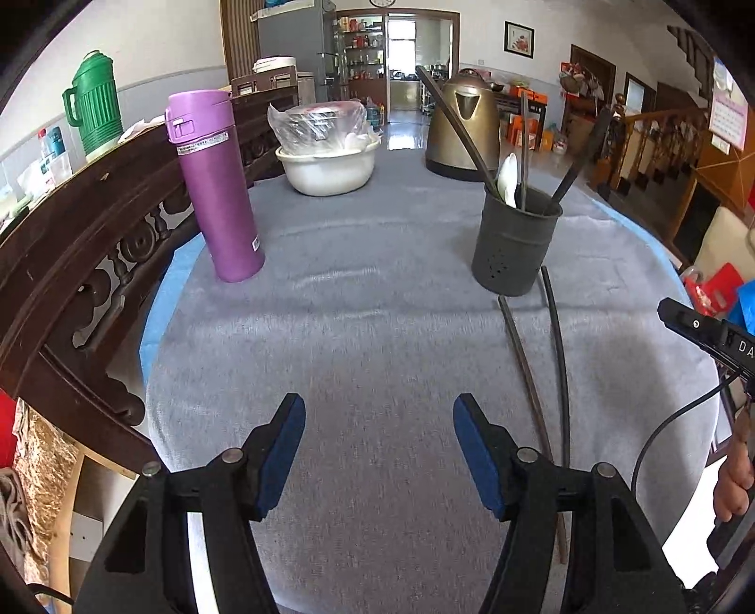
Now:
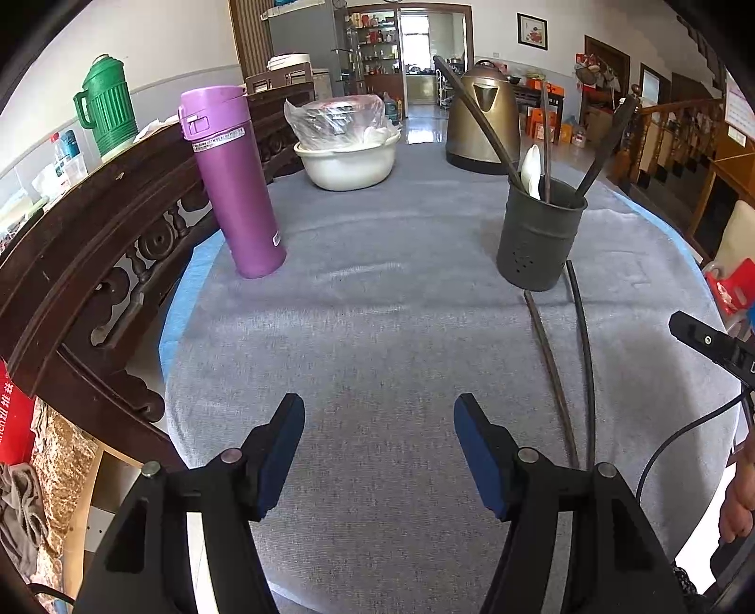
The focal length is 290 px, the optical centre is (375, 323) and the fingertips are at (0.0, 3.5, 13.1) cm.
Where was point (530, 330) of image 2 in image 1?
[504, 334]
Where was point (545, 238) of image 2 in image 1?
[519, 245]
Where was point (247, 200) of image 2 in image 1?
[228, 205]
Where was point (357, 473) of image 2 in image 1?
[336, 474]
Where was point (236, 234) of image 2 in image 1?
[216, 239]
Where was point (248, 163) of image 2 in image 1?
[231, 168]
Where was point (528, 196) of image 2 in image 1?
[503, 203]
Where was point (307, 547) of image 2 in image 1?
[289, 547]
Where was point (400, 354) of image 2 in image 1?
[377, 358]
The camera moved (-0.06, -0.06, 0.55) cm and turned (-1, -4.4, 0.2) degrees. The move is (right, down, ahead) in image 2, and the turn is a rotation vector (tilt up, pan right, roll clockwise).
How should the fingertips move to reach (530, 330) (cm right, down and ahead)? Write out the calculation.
Same point in image 1: (504, 334)
Lens distortion: too large to triangulate
Depth ≈ 23.3 cm
Right of the camera ≈ 13.8 cm
Down from the camera ≈ 0.6 cm
From the fingertips = (right, down, depth) − fingertips = (13.8, 0.6, 23.3) − (0.0, 3.5, 13.1) = (13.8, -2.9, 10.2) cm
Is that point where the fingertips would close? no
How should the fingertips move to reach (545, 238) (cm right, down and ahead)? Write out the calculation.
Same point in image 1: (519, 245)
Lens distortion: too large to triangulate
Depth ≈ 21.7 cm
Right of the camera ≈ 15.0 cm
Down from the camera ≈ -7.5 cm
From the fingertips = (right, down, depth) − fingertips = (15.0, -7.5, 21.7) − (0.0, 3.5, 13.1) = (15.0, -11.0, 8.6) cm
Is that point where the fingertips would close? no
